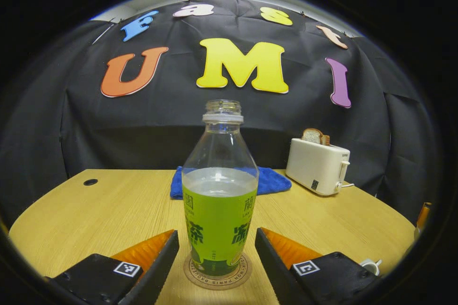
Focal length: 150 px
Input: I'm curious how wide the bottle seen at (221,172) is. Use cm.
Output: I'd put it at 5.3 cm.
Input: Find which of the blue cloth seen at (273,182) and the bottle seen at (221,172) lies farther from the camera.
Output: The blue cloth, I'd say.
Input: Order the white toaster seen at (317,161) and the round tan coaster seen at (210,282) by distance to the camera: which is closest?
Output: It's the round tan coaster.
